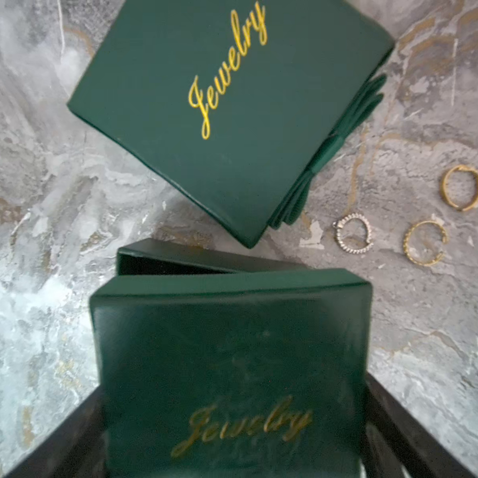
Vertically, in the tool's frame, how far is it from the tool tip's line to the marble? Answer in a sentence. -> Viewed through the wrist-mounted camera, the marble is displaced vertically from the gripper's boresight by 1.6 inches up.
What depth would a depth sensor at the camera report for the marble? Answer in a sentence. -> The camera sees the marble at a depth of 5.4 inches.
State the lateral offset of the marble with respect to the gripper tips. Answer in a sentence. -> Measured sideways from the fingers, the position of the marble is 4.7 inches to the left.
